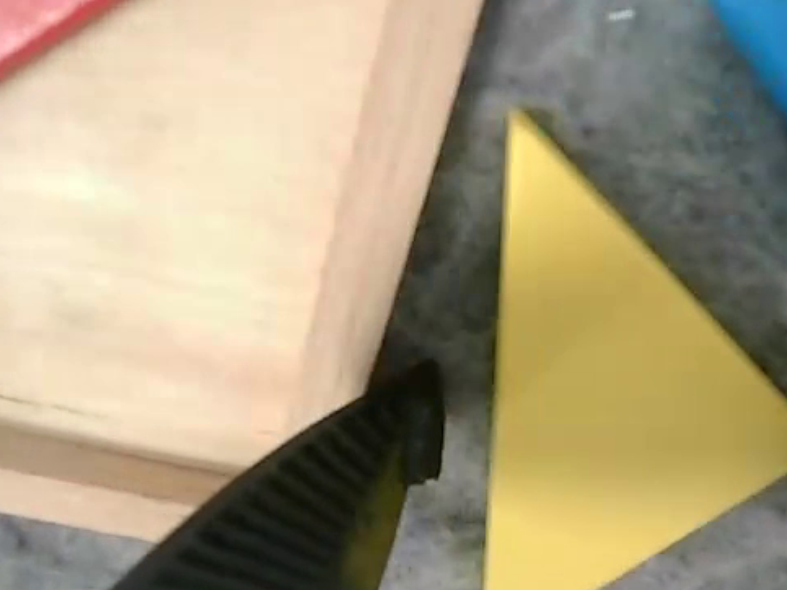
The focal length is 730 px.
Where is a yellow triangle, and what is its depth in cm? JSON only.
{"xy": [608, 396], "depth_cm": 10.7}
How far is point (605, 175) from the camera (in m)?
0.100
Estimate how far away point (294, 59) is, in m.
0.093
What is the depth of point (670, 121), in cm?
9.7
